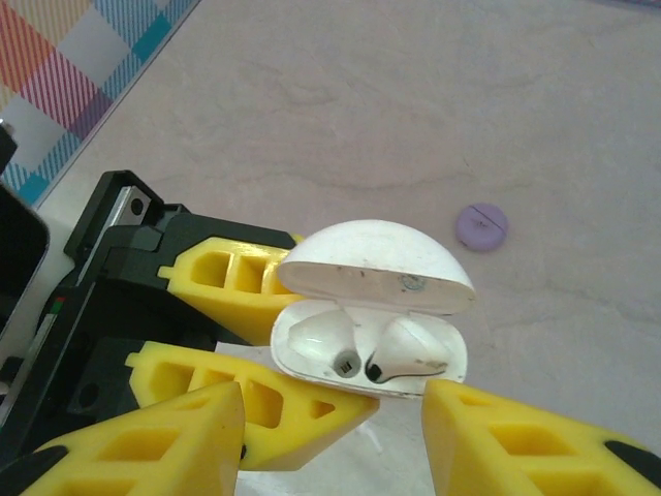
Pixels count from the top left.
Give the vector from the gripper fingertips to the earbud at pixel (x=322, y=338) in m, in the camera frame with x right, y down, z forward. Answer: -0.002, -0.013, 0.008
where is the purple round disc relative to the camera? answer as x, y, z in m, using x right, y down, z forward. Answer: 0.157, -0.025, 0.404
